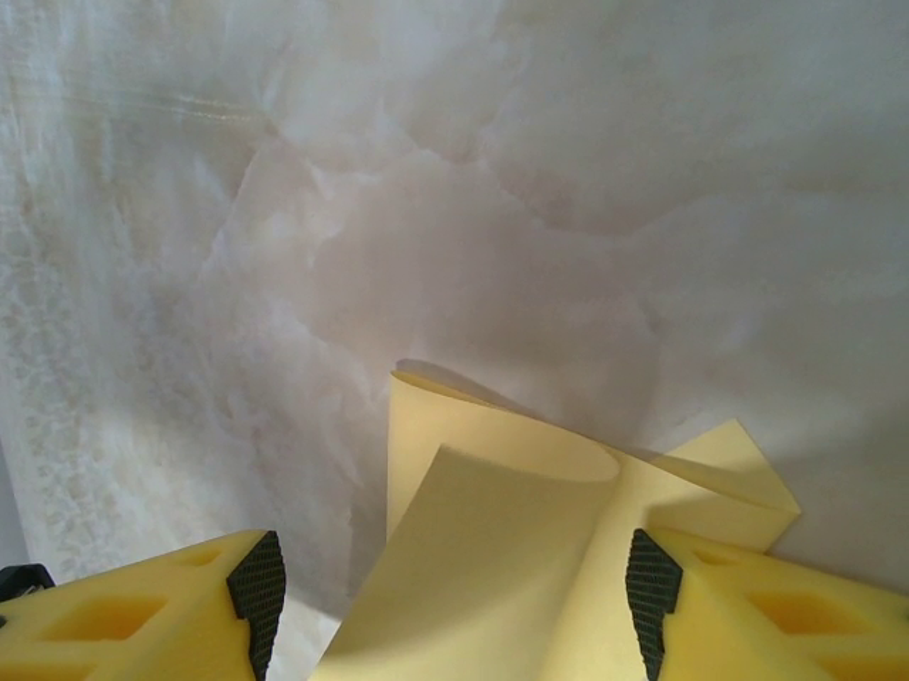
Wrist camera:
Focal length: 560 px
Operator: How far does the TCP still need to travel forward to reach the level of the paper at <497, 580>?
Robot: roughly 0.6 inches
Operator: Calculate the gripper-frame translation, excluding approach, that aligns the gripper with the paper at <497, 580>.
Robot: right by 0.3 inches and down by 0.9 inches
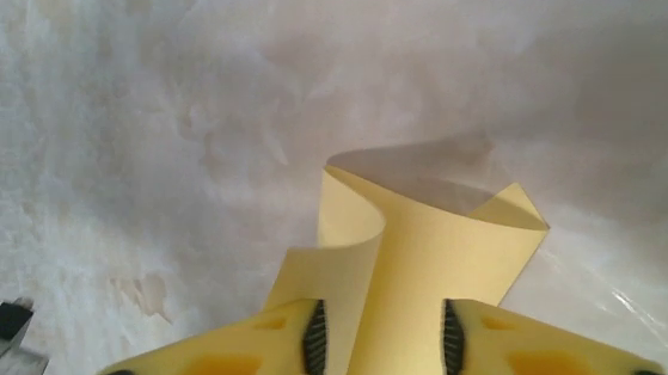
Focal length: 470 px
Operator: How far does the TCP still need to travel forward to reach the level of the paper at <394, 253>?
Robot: roughly 2.0 inches
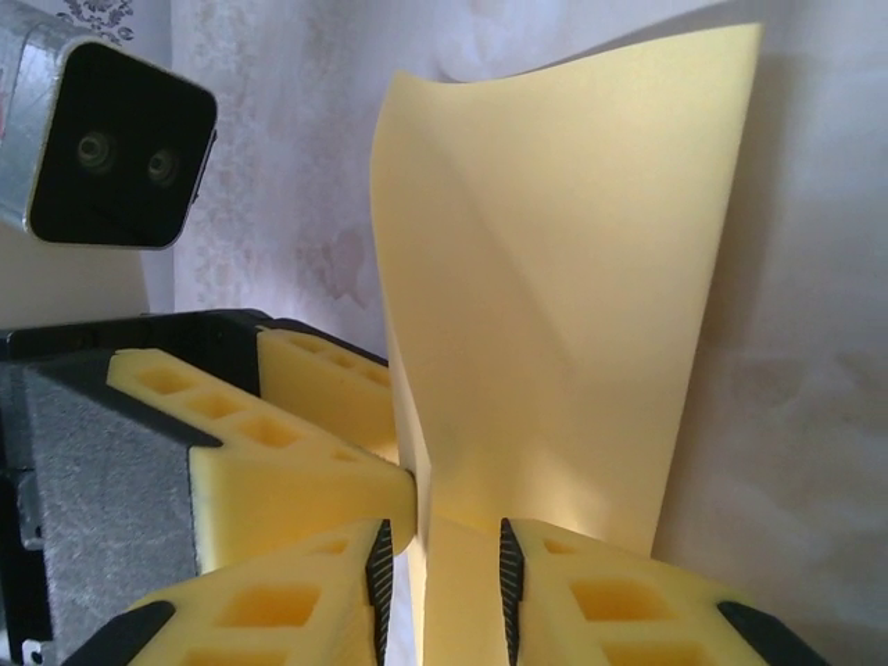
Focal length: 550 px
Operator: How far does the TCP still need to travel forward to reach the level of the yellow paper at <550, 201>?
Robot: roughly 1.4 inches
